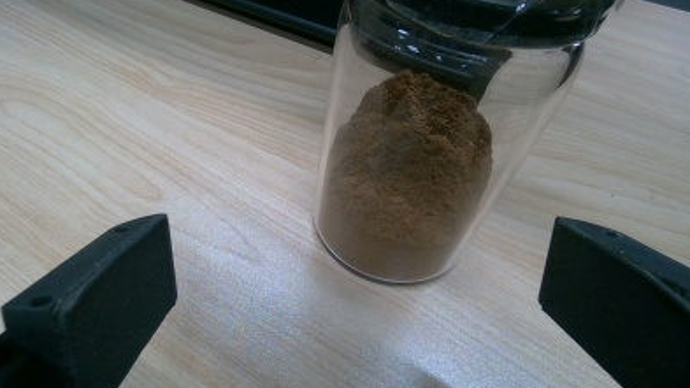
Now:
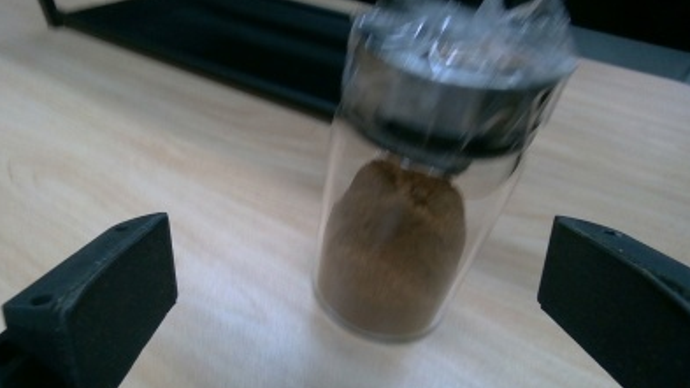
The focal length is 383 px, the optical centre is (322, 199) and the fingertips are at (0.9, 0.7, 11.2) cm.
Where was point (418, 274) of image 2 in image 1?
[435, 208]
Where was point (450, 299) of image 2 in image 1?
[468, 238]
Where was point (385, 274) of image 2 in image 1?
[396, 207]
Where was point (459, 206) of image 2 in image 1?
[485, 135]
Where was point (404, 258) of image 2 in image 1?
[419, 189]
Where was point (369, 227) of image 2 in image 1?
[379, 154]
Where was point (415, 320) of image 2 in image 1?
[427, 260]
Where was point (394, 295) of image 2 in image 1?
[405, 232]
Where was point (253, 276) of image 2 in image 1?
[246, 212]
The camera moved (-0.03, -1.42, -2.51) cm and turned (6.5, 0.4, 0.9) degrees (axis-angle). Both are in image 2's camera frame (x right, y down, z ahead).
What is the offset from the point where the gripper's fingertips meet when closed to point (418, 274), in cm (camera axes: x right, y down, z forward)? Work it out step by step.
In image 1: (435, 208)
Lens distortion: small
Corrected for the turn = (435, 208) rotated by (-6.5, -0.4, -0.9) degrees = (434, 250)
Parallax in y = 250 - 274 = -24 px
Pixels from centre = 250 - 199 = 51 px
Depth = (focal length * move down - pixels from centre * move ahead) / parallax = (383 * (-1.42) - 51 * (-2.51)) / (-24) = (-543.86 - (-128.01)) / (-24) = -415.85 / (-24) = 17.3 cm
Right of the camera = (x - centre x) * depth / focal length = (418 - 322) * 17.3 / 383 = 4.3 cm
Down from the camera = (y - centre y) * depth / focal length = (274 - 199) * 17.3 / 383 = 3.4 cm
From the fingertips = (right, down, depth) - fingertips = (4.3, 3.4, 17.3) - (0.9, 0.7, 11.2) = (3.4, 2.7, 6.1) cm
Between the fingers? no
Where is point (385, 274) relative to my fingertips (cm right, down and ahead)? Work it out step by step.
In image 1: (396, 207)
Lens distortion: small
Corrected for the turn = (396, 207) rotated by (-6.5, -0.4, -0.9) degrees = (394, 250)
Parallax in y = 250 - 274 = -24 px
Pixels from centre = 250 - 199 = 51 px
Depth = (focal length * move down - pixels from centre * move ahead) / parallax = (383 * (-1.42) - 51 * (-2.51)) / (-24) = (-543.86 - (-128.01)) / (-24) = -415.85 / (-24) = 17.3 cm
Right of the camera = (x - centre x) * depth / focal length = (385 - 322) * 17.3 / 383 = 2.8 cm
Down from the camera = (y - centre y) * depth / focal length = (274 - 199) * 17.3 / 383 = 3.4 cm
From the fingertips = (right, down, depth) - fingertips = (2.8, 3.4, 17.3) - (0.9, 0.7, 11.2) = (1.9, 2.7, 6.1) cm
Between the fingers? no
